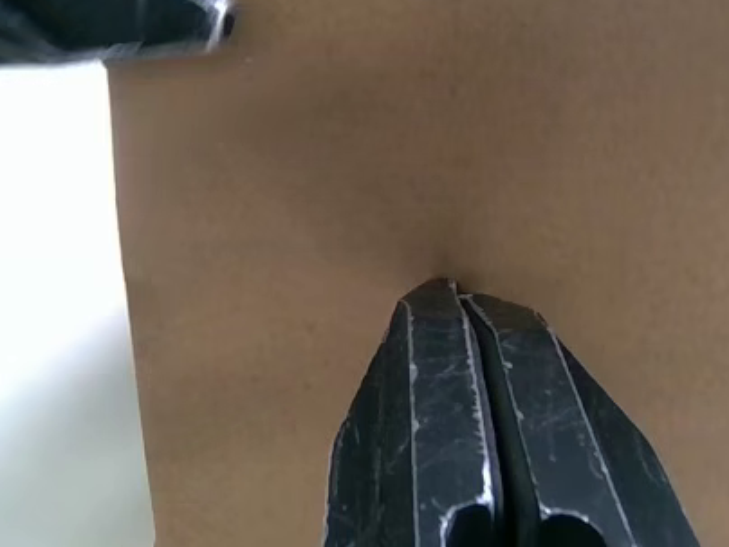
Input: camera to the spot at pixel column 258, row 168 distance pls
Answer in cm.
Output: Roughly 9.8cm.
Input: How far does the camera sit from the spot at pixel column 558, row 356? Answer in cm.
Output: 7.2cm from the camera.
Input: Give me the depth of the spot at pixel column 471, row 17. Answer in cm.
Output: About 8.4cm.
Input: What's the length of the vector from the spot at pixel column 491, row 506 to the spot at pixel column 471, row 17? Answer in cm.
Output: They're about 5.7cm apart.
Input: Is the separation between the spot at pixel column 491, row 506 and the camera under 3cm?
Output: No.
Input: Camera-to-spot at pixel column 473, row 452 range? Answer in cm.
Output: It's 6.2cm away.
